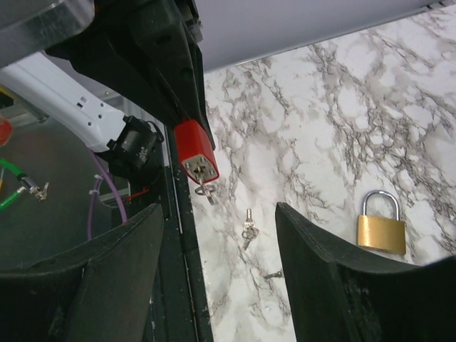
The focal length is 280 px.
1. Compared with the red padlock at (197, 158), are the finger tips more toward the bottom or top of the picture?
Bottom
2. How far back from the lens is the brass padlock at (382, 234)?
0.419 m
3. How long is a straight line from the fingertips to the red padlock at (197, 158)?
0.040 m
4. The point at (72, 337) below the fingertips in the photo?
Yes
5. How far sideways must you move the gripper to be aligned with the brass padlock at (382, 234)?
Right 0.237 m
